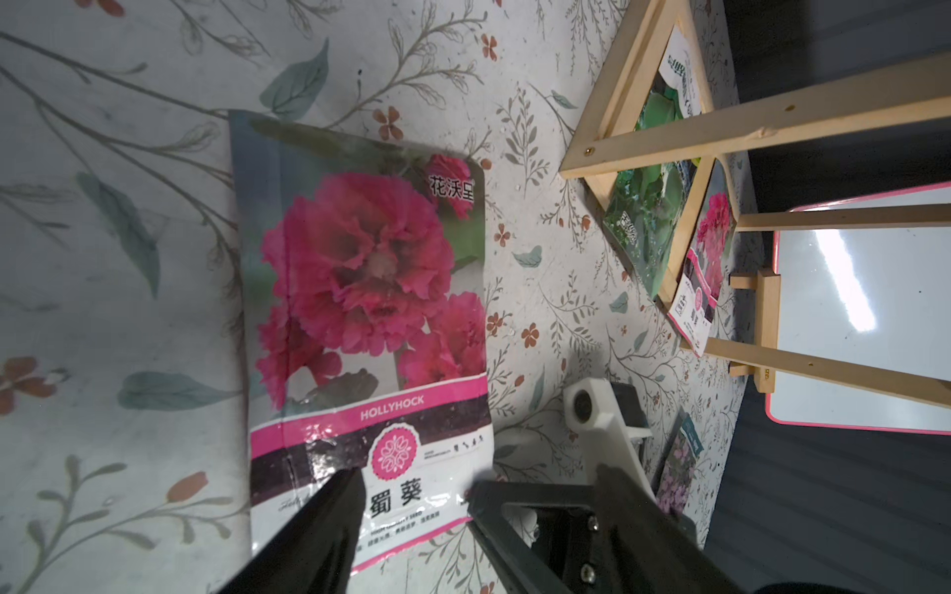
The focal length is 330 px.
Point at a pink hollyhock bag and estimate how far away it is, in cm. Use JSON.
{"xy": [364, 215], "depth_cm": 13.8}
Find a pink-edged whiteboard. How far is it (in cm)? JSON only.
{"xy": [867, 281], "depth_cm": 42.9}
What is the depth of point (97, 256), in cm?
9.7
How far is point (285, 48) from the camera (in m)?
0.120
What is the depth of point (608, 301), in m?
0.286
